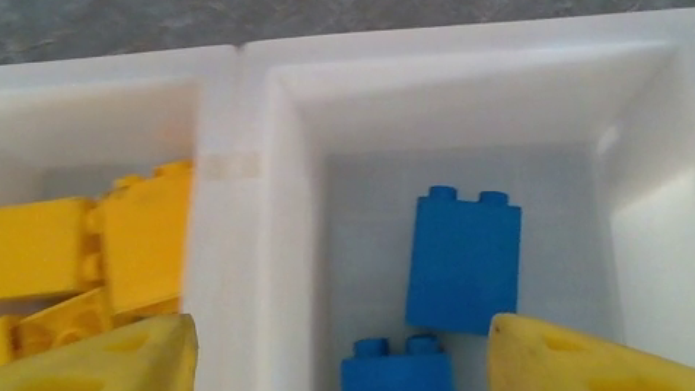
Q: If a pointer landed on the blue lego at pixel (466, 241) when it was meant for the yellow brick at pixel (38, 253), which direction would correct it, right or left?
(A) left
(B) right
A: A
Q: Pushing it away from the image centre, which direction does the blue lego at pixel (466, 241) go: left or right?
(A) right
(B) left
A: A
